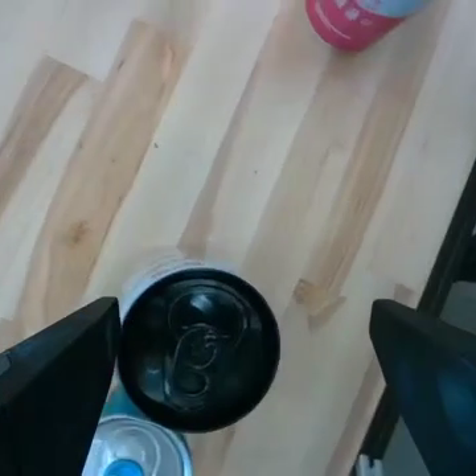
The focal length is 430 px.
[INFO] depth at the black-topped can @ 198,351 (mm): 137
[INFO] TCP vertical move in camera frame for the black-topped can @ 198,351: down
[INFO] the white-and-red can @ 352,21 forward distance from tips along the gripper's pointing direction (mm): 209
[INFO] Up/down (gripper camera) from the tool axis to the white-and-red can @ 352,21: up
